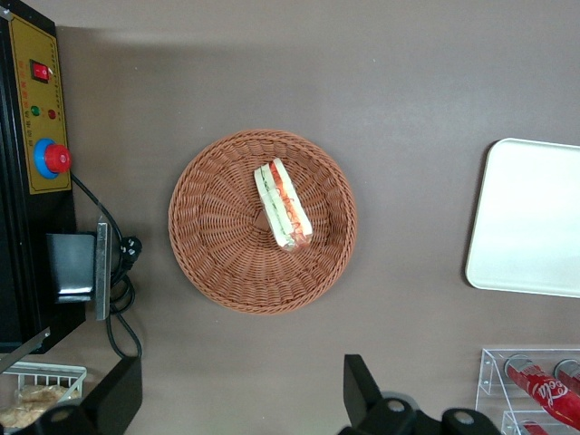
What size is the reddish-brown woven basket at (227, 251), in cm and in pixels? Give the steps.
True span ≈ 29.1 cm
Edge pixels: (169, 222), (356, 222)
Span in pixels = 356 - 169 = 187 px
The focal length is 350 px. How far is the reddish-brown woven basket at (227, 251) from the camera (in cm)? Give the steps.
Distance from the camera = focal length * true span / span in pixels = 350 * 29.1 / 187 = 54.5 cm
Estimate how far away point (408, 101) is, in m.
0.575
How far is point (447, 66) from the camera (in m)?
0.568
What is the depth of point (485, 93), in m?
0.576
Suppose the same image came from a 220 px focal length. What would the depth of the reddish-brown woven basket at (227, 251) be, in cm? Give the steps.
Distance from the camera = focal length * true span / span in pixels = 220 * 29.1 / 187 = 34.2 cm
